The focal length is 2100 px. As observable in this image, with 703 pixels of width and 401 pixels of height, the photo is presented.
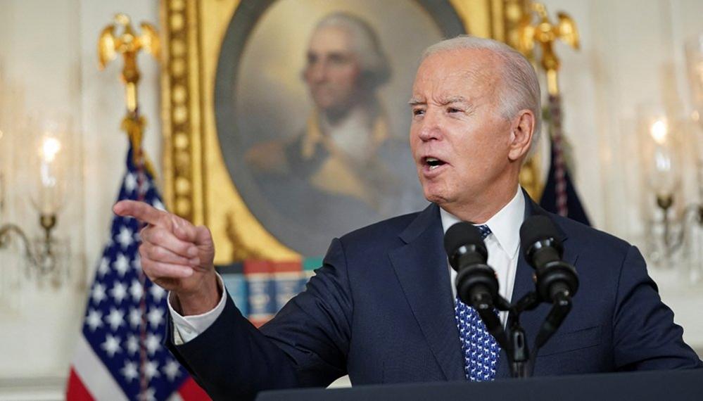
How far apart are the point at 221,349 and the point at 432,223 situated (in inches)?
53.7

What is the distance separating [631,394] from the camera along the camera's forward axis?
332 centimetres

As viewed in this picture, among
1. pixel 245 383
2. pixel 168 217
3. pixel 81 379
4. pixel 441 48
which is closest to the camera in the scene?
pixel 168 217

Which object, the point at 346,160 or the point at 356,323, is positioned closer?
the point at 356,323

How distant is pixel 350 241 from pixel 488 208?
39 cm

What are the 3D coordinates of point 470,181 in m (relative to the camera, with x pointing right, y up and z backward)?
(0.32, 0.05, -5.61)

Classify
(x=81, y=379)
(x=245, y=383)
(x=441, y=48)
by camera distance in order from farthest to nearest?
(x=81, y=379) → (x=441, y=48) → (x=245, y=383)

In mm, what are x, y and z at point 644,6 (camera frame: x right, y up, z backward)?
(1726, 1143, -12391)

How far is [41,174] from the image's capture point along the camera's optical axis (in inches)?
431

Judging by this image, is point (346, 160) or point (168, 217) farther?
point (346, 160)

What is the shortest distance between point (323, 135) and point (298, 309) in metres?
6.42

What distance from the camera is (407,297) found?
543 cm

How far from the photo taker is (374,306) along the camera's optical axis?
5.42 m

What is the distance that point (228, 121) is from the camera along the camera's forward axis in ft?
37.8

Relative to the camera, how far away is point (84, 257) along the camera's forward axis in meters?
11.3

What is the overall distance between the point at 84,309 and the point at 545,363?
6424mm

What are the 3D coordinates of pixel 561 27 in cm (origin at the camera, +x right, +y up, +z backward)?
(115, 94, -1145)

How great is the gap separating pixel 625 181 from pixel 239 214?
2278 millimetres

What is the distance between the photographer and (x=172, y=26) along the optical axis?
11.5 meters

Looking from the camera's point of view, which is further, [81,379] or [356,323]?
[81,379]

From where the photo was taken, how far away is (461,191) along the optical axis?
557cm

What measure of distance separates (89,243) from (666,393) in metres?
8.25

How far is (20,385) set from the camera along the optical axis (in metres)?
11.0
